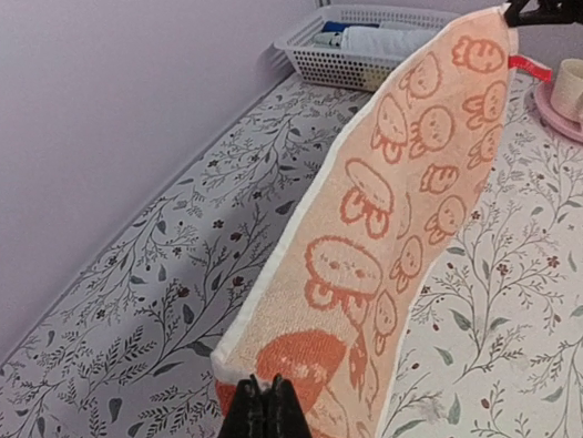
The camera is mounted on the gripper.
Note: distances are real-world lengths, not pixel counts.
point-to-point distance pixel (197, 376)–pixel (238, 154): 382 millimetres
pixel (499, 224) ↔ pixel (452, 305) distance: 138 millimetres
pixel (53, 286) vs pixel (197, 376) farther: pixel (53, 286)
